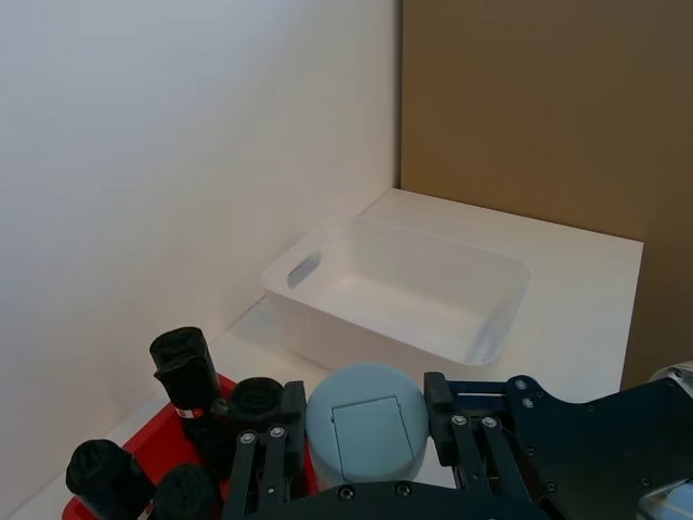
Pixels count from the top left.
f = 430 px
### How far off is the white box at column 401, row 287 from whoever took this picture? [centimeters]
Around 66.0 cm.

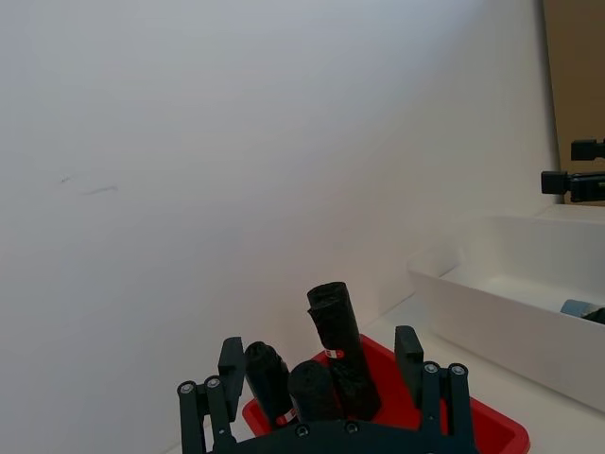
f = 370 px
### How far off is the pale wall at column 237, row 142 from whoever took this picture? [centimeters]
Around 49.5 cm.

